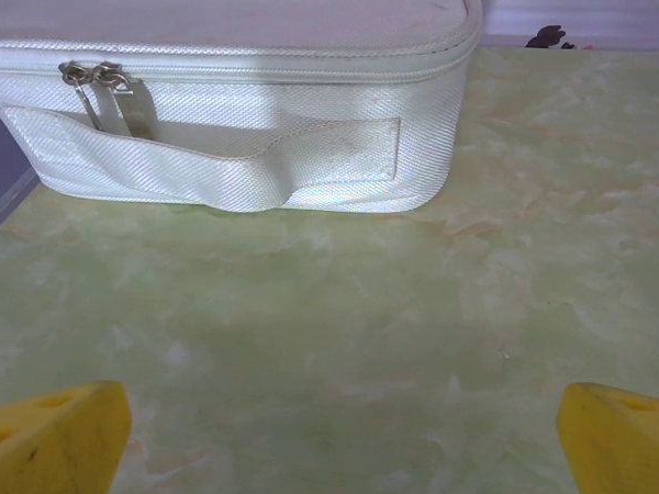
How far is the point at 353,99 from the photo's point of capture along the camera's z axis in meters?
0.179

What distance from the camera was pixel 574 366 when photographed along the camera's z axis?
0.571 feet

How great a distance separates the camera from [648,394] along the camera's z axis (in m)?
0.164

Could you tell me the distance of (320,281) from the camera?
20.9 centimetres

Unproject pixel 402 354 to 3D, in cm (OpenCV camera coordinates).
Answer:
(3.1, 4.5, 18.1)

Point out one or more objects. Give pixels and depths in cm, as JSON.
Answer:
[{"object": "white zipped fabric case", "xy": [227, 100], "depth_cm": 18.4}]

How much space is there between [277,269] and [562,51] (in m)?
0.318

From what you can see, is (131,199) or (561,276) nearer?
(561,276)

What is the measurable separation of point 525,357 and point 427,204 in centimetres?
9.7

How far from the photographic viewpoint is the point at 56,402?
0.081 meters

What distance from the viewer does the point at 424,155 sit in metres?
0.209

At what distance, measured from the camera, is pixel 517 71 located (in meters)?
0.335

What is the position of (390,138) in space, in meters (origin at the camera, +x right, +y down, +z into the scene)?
(0.028, -0.049, 0.195)

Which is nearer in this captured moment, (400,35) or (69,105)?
(400,35)

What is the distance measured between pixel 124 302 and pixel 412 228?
5.81 inches

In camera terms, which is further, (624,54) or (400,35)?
(624,54)

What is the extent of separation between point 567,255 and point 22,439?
0.728ft

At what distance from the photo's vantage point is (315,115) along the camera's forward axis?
0.185 meters
